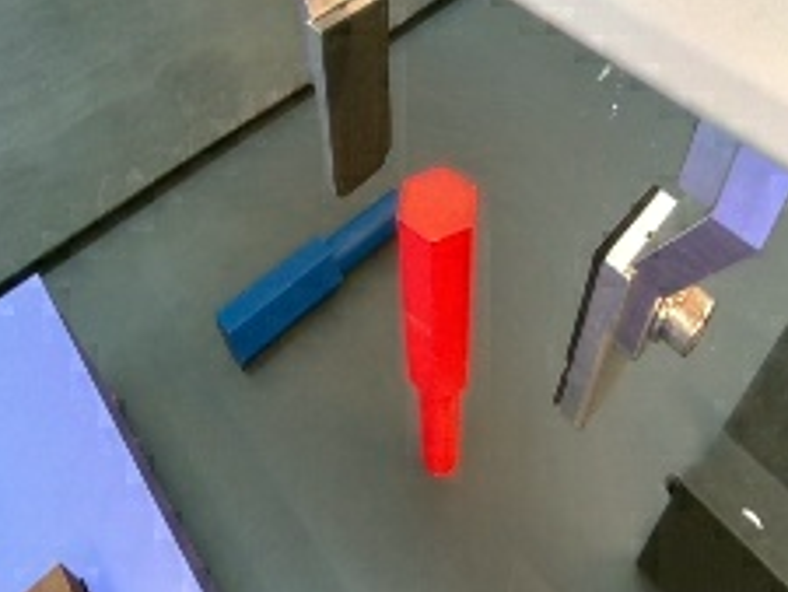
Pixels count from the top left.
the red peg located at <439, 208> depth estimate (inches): 6
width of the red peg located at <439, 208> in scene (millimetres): 19
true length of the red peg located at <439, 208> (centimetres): 9
